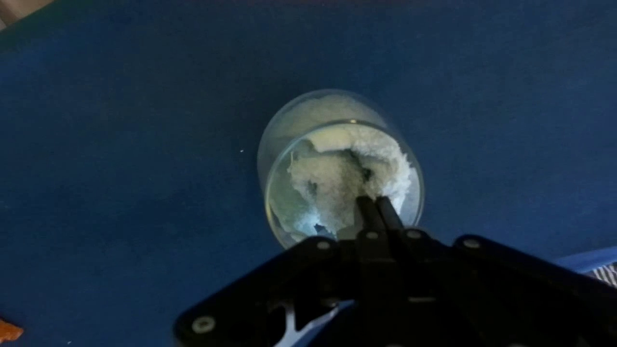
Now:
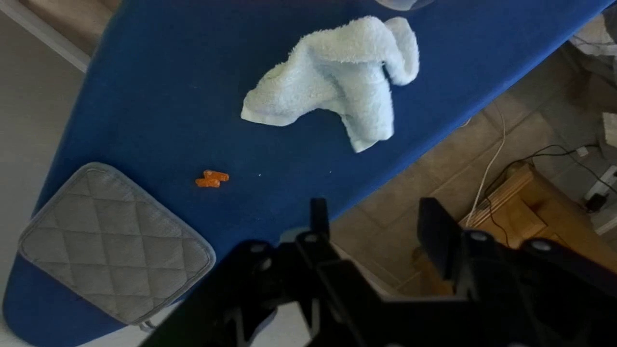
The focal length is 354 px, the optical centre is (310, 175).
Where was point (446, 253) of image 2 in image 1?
on the gripper
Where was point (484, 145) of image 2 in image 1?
hidden
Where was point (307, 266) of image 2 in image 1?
on the gripper
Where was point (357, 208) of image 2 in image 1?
hidden
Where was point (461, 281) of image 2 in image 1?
on the gripper
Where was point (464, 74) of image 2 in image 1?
hidden
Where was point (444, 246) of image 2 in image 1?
on the gripper
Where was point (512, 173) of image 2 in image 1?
hidden
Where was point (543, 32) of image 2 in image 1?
hidden
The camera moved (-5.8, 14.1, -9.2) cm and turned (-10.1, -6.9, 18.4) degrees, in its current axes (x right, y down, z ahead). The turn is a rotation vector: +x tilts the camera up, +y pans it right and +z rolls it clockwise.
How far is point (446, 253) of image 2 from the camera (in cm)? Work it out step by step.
In image 1: it moves with the camera, so can't triangulate
Estimated depth ~ 13.8 cm
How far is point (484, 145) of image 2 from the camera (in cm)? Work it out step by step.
In image 1: hidden, so can't triangulate
Estimated depth ~ 147.4 cm
